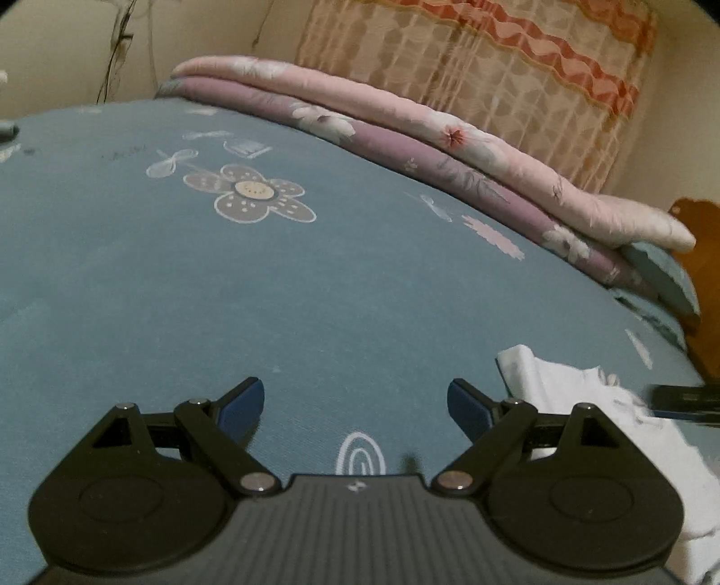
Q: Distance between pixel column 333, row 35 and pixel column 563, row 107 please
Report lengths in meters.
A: roughly 1.677 meters
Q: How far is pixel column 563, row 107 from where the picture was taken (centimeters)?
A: roughly 165.5 centimeters
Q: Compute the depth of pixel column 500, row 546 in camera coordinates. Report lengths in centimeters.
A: roughly 4.1 centimeters
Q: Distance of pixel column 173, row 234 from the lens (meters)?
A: roughly 0.257 meters
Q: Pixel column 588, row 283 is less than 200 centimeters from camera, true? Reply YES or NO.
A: YES
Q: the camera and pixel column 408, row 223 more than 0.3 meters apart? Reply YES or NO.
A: YES
